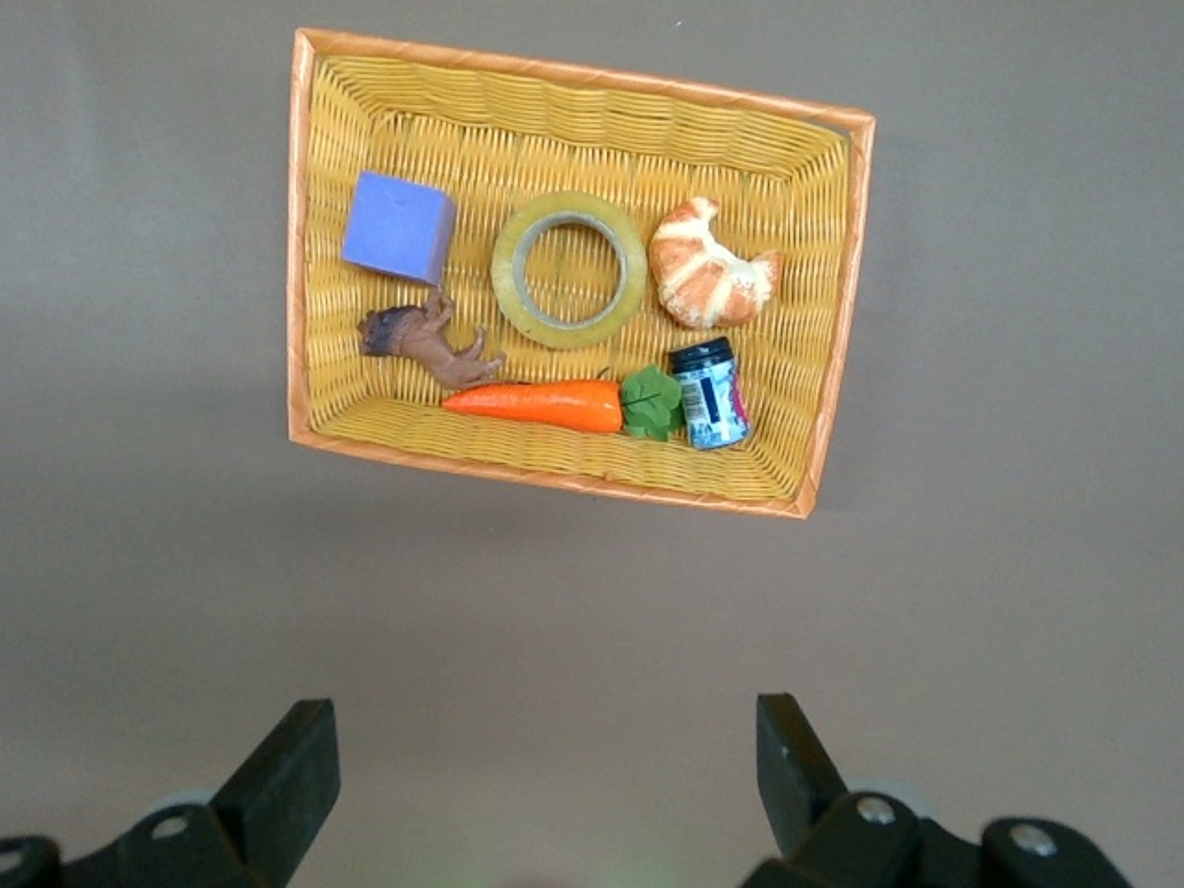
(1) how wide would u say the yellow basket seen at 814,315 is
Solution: Somewhere near 393 mm.
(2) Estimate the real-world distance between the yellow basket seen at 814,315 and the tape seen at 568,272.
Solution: Close to 188 mm.
